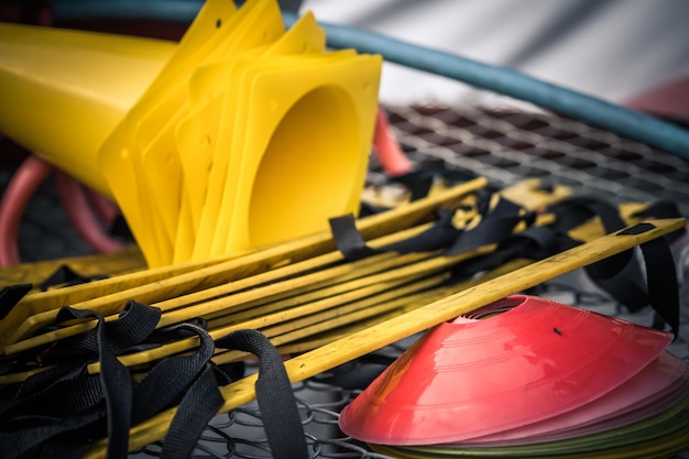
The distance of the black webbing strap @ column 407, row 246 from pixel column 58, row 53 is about 37.8 cm.
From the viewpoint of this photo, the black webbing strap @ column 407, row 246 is 94.7 cm away.
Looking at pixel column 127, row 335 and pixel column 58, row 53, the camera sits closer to pixel column 127, row 335.
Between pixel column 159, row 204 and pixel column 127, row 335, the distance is 17.3 cm.
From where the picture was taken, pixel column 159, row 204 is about 93.6 cm away.
